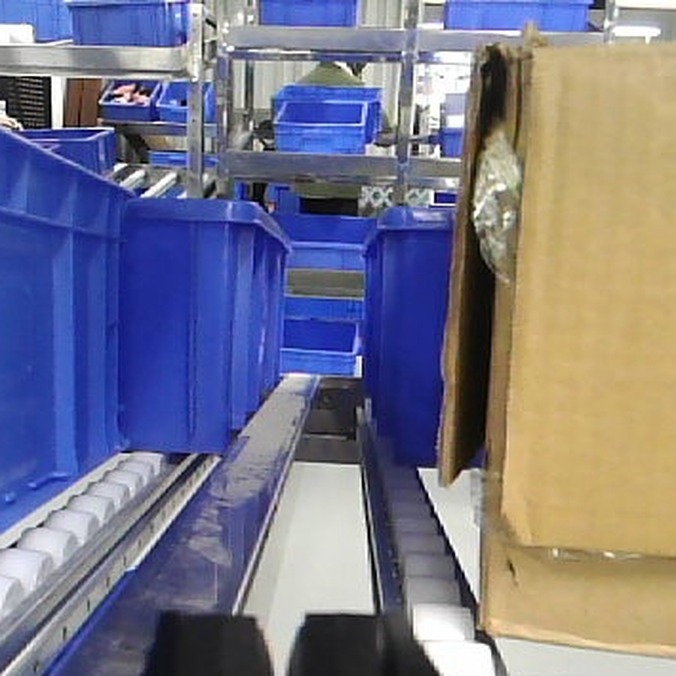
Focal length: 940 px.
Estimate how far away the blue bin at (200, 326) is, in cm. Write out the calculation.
True size ≈ 16.7 cm
Endpoints: (195, 450), (207, 201)
Size in pixels = √((207 - 195)² + (450 - 201)²) = 249 px
Depth = focal length × true size / size in pixels = 940 × 16.7 / 249 = 63.0 cm
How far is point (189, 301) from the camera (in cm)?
62.5
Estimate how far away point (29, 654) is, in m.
0.357
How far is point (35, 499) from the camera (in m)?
0.455
